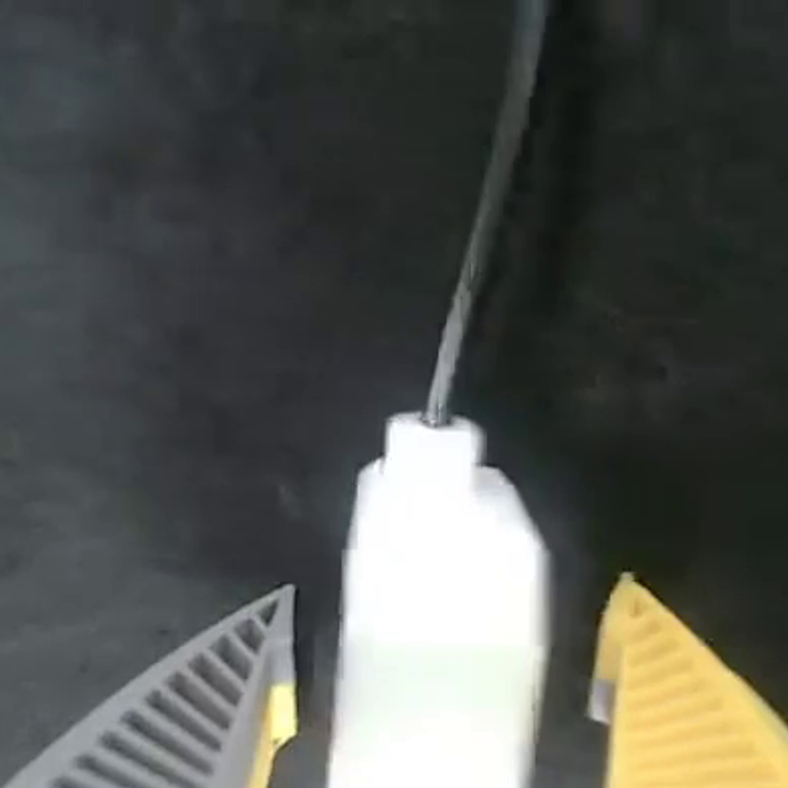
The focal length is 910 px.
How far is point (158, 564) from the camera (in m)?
0.14
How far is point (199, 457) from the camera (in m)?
0.14
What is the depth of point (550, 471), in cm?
13.9
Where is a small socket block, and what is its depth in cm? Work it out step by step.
Position in the image: (433, 687)
Endpoints: (339, 667), (542, 683)
Size in pixels = √((542 - 339)² + (683 - 667)²) = 204 px
Actual size ≈ 2.5 cm
Depth = focal length · actual size / size in pixels = 910 · 2.5 / 204 = 11.2 cm
